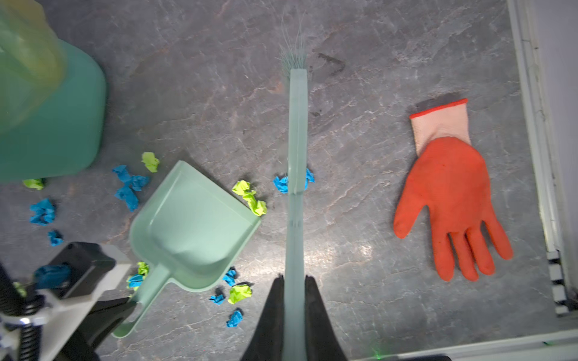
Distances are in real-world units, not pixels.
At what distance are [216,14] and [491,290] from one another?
0.534 m

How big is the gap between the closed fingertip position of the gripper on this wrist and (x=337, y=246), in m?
0.222

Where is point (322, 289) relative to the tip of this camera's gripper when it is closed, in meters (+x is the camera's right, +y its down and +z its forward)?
(0.047, 0.114, 0.213)

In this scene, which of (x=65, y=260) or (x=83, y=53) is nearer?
(x=65, y=260)

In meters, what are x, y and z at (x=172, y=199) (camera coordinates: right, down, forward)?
(-0.185, 0.037, 0.312)

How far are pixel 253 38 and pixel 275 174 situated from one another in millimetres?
186

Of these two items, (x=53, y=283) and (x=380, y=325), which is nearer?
(x=53, y=283)

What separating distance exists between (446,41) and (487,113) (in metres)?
0.104

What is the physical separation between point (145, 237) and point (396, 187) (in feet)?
1.192

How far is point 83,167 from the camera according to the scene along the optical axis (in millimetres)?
319

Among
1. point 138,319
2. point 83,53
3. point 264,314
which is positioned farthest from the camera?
point 83,53

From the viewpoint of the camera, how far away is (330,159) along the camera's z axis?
29.2 cm

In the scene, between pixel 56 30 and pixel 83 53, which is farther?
pixel 56 30

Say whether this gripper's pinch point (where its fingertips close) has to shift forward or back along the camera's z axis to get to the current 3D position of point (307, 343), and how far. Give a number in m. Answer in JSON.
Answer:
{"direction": "back", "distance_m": 0.030}

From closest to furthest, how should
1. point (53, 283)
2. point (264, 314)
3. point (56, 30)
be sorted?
point (264, 314) → point (53, 283) → point (56, 30)

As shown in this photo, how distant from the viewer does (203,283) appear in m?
0.280

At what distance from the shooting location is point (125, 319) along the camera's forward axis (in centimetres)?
24.8

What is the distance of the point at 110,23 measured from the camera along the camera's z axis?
0.312m

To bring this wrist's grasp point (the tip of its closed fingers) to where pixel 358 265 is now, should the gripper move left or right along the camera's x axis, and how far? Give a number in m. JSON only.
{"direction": "right", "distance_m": 0.099}

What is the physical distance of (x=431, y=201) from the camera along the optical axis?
0.866ft

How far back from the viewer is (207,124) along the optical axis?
12.09 inches

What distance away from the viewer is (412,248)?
0.289m

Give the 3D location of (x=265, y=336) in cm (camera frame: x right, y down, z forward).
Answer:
(-0.8, 4.7, 6.2)

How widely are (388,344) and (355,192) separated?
0.221m

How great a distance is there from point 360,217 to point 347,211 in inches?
0.82

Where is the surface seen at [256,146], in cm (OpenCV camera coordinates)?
(-5.3, -3.9, 30.2)

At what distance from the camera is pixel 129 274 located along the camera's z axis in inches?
13.46
